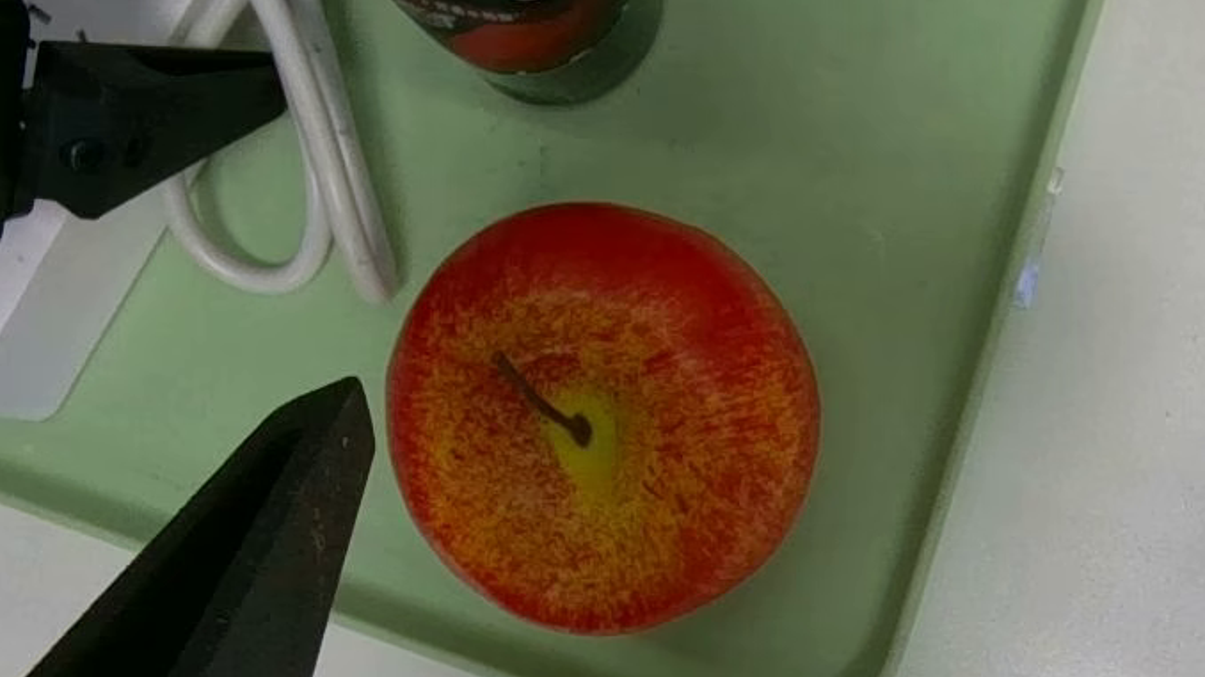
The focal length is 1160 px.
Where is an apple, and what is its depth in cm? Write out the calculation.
Location: (605, 409)
Opposite edges: (395, 351), (805, 488)
Size in the image = sqrt((805 - 395)^2 + (488 - 351)^2) = 432 px
Actual size: about 7.4 cm
Distance from the camera = focal length * actual size / size in the image = 1160 * 7.4 / 432 = 19.9 cm
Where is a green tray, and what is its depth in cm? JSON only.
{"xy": [834, 116], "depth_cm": 24.9}
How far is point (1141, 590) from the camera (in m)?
0.24
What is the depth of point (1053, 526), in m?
0.24
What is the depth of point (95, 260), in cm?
27.2
